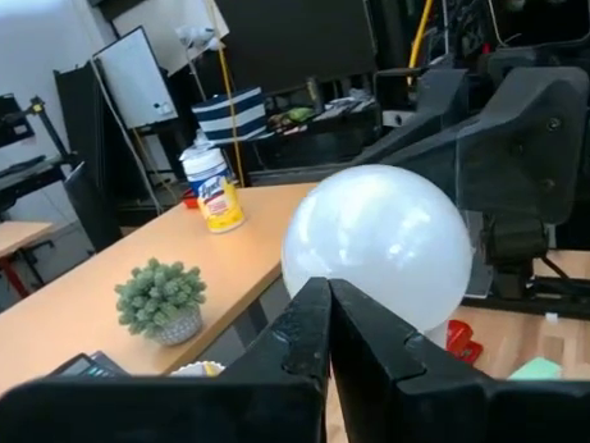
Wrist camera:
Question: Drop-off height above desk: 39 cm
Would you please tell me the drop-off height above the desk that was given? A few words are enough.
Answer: 39 cm above the desk

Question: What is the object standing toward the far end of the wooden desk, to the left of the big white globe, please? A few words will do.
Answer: A canister of Lysol wipes

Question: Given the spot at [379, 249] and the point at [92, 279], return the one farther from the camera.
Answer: The point at [92, 279].

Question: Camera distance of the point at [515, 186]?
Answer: 16.0 cm.

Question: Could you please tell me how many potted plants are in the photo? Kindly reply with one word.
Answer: One

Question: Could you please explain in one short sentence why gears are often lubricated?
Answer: Lubrication reduces friction and wear between the gear teeth.

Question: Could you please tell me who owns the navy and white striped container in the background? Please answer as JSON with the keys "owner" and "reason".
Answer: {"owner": null, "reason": "I can't tell who owns it from a photo."}

